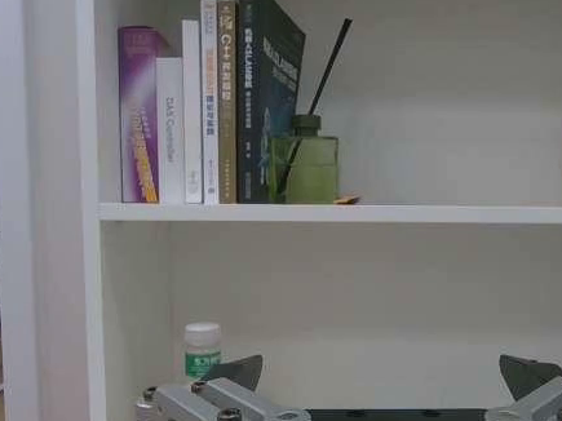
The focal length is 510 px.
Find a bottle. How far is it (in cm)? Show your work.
Position in the image: (203, 337)
Edge pixels: (185, 351), (220, 351)
Span in the image = 220 − 185 = 35 px
True span ≈ 3.9 cm
Depth = focal length × true span / span in the image = 510 × 3.9 / 35 = 56.8 cm
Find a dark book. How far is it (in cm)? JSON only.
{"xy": [271, 41], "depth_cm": 63.5}
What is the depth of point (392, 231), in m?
0.80
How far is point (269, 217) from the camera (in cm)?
55.0
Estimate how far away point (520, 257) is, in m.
0.81
